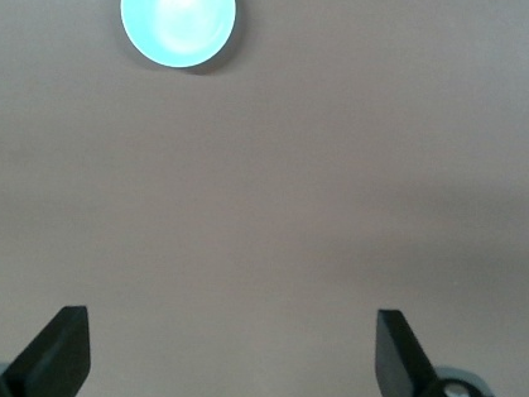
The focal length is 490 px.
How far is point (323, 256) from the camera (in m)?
0.59
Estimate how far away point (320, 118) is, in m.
0.56
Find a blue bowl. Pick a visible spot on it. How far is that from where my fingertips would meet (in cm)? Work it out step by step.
Where the fingertips would meet: at (237, 320), depth ≈ 16.4 cm
Blue bowl: at (178, 8), depth ≈ 54.1 cm
Ahead = object depth − fingertip depth = 54.1 − 16.4 = 37.7 cm
Right of the fingertips ≈ -9.0 cm
Down from the fingertips ≈ -20.8 cm
Straight-line distance = √(ahead² + right² + down²) = √(37.7² + (-9.0)² + (-20.8)²) = 44.0 cm
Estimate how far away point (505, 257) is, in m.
0.58
